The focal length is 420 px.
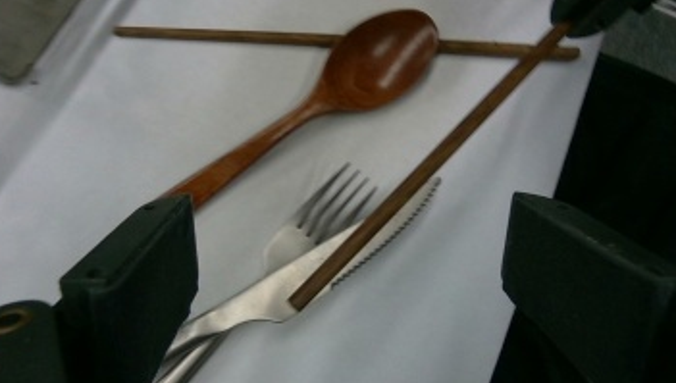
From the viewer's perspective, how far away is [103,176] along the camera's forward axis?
190 mm

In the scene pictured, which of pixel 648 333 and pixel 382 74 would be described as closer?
pixel 648 333

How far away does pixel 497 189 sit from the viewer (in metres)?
0.216

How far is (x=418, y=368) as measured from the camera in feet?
0.624

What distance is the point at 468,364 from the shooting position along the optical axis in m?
0.194

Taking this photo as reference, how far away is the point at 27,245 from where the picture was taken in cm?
17.8

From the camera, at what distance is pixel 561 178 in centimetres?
26.9

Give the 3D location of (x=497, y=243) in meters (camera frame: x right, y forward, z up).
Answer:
(0.078, 0.209, -0.026)

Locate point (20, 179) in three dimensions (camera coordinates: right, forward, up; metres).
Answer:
(-0.147, 0.184, 0.005)

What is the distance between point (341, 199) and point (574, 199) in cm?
15.9

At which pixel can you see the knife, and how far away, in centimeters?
[280, 293], 17.6 centimeters

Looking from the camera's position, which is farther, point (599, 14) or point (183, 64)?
point (183, 64)

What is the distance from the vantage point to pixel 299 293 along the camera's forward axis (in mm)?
174

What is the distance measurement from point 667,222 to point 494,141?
127 millimetres

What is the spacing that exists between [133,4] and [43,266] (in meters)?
0.138

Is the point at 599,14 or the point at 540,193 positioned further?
the point at 540,193

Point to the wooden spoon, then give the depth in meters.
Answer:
(363,62), 0.204 meters

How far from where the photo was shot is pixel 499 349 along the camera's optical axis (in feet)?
0.647

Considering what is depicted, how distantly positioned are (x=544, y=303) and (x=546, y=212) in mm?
19
